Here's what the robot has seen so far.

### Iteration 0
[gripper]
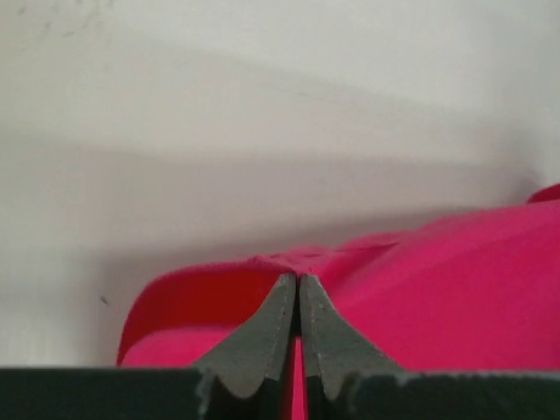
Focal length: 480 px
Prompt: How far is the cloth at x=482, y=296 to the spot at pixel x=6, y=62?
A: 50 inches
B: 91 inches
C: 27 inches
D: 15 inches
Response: D


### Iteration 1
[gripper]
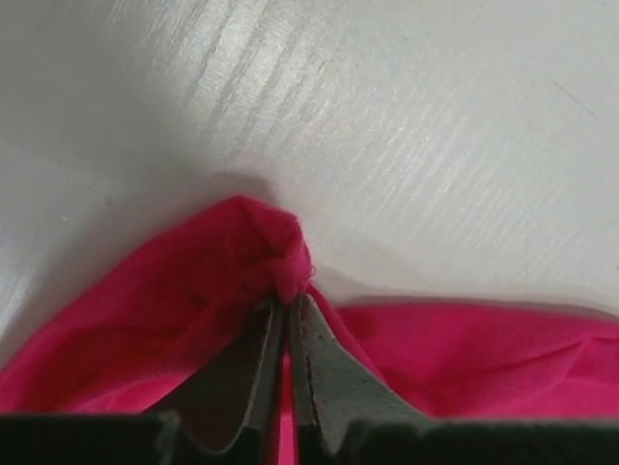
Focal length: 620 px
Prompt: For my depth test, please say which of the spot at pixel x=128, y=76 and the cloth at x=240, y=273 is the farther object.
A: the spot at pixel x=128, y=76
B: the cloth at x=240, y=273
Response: B


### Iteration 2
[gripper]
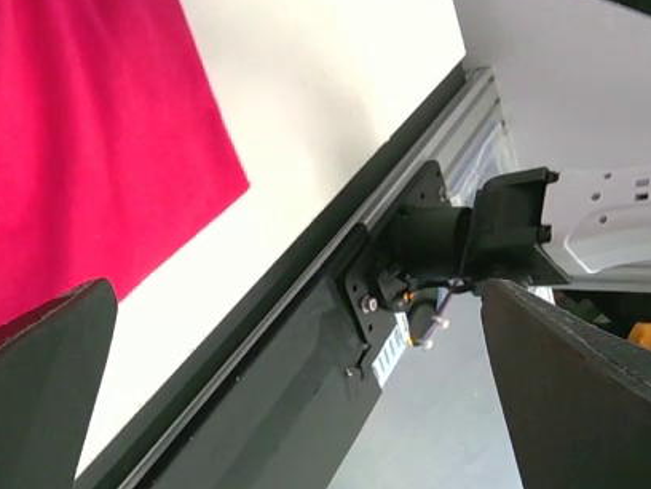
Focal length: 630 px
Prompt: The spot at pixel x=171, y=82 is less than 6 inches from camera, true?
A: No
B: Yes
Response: A

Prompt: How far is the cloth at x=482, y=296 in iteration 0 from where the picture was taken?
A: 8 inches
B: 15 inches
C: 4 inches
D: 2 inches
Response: B


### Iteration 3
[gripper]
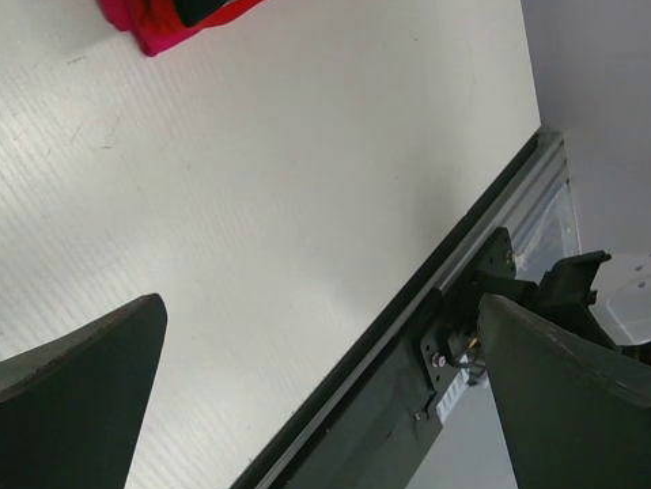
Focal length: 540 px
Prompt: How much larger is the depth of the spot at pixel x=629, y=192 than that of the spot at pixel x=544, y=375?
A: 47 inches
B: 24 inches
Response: B

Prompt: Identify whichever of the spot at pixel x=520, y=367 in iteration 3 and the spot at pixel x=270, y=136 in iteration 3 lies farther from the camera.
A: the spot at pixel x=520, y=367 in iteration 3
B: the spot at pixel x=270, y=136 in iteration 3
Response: B

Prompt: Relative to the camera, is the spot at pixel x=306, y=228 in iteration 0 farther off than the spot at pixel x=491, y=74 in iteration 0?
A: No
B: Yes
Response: A

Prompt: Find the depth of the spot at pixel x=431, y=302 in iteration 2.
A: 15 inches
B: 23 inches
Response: B

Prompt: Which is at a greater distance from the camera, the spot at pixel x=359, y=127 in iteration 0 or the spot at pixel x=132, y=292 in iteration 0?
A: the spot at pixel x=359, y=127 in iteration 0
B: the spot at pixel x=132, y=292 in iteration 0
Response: A

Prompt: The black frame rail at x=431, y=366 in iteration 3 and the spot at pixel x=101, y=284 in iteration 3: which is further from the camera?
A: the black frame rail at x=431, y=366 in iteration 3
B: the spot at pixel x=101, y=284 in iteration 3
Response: A

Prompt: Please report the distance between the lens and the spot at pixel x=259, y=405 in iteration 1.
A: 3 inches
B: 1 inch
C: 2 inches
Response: A

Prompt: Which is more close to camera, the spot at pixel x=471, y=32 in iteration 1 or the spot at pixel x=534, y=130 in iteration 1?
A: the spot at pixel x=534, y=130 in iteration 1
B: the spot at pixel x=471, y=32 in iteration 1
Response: B

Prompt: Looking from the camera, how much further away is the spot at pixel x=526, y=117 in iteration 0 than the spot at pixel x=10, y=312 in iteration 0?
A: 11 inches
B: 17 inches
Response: A

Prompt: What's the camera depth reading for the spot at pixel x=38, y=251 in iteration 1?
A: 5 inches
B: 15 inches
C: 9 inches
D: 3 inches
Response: A

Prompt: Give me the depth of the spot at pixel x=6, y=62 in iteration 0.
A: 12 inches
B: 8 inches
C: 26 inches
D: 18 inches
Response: A

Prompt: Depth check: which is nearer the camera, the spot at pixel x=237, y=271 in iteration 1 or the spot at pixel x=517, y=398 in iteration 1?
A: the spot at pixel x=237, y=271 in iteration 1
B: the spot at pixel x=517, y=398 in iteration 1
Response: A

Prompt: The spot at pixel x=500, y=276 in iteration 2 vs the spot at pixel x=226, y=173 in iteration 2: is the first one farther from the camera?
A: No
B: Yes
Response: B

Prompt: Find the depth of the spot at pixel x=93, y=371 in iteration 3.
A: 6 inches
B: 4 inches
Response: B

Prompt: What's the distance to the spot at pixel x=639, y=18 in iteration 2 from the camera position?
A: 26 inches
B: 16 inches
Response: A

